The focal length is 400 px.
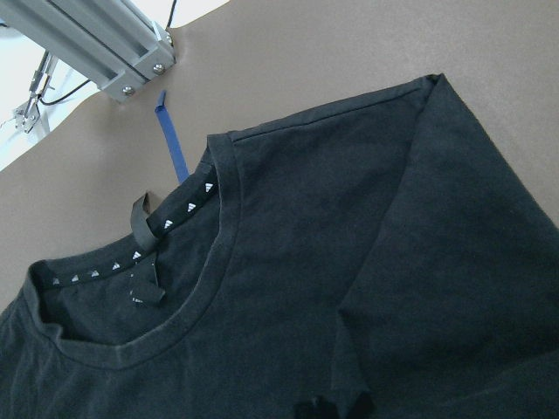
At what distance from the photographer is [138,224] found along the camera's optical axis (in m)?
0.289

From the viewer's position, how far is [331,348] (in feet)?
0.725

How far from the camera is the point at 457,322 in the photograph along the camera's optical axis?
19.7 centimetres

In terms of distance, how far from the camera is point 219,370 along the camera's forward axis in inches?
9.59

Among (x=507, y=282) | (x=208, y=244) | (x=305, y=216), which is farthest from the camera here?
(x=208, y=244)

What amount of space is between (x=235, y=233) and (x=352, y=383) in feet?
0.375

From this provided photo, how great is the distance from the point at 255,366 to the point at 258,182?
0.375 ft

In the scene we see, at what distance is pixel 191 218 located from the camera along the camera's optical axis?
0.927 ft

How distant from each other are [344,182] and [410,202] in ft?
0.137

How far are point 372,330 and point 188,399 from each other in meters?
0.122

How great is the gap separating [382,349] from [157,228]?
0.555 feet

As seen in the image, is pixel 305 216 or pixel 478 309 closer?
pixel 478 309

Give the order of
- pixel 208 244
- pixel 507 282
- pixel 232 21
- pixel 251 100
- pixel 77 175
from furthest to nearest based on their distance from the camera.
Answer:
1. pixel 77 175
2. pixel 232 21
3. pixel 251 100
4. pixel 208 244
5. pixel 507 282

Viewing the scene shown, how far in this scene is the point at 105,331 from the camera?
0.286 m

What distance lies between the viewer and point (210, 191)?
0.283 meters

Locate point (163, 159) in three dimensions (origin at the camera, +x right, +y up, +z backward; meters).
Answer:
(-0.091, 0.038, -0.315)

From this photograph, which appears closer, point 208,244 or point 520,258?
point 520,258

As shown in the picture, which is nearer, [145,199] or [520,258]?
[520,258]

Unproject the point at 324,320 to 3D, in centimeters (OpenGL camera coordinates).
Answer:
(2.5, -6.4, -22.8)

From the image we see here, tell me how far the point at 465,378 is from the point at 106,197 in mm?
282

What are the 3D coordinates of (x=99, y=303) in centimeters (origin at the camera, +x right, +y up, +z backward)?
(-13.3, -7.0, -29.6)

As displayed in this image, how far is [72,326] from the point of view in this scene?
300mm

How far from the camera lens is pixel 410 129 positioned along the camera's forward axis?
238 millimetres
